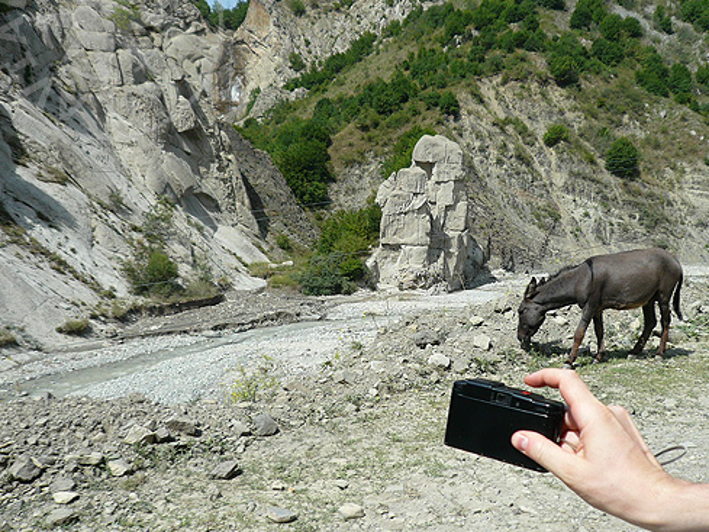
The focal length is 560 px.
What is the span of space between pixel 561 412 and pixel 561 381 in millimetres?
103

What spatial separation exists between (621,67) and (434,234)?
42.3 metres

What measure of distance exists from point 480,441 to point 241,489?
14.7 feet

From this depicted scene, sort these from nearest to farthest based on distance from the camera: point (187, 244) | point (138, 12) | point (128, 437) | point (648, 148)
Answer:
point (128, 437) → point (187, 244) → point (138, 12) → point (648, 148)

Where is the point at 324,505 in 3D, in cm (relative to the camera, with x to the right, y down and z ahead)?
(-29, 232, 545)

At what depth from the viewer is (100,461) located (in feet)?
21.6

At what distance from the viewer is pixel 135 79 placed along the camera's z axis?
31.0m

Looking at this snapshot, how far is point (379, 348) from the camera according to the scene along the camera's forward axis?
1070cm

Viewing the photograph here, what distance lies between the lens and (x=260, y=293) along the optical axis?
965 inches

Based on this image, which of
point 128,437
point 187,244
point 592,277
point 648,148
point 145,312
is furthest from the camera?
point 648,148

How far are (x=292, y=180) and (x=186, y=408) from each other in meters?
40.4

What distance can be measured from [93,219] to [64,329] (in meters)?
7.17

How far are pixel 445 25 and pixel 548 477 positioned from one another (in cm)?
6871

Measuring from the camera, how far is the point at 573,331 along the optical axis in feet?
36.8

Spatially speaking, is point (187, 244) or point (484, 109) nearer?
point (187, 244)

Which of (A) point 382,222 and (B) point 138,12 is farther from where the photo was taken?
(B) point 138,12

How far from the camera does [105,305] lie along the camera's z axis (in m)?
19.2

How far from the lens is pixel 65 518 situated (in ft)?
18.0

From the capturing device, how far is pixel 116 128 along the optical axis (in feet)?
94.9

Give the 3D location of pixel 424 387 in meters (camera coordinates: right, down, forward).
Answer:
(1.12, 1.95, 8.88)

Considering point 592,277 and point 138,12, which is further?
point 138,12

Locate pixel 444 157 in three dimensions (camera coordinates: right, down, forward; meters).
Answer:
(4.91, -5.91, 30.14)

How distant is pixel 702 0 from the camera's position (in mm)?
66978
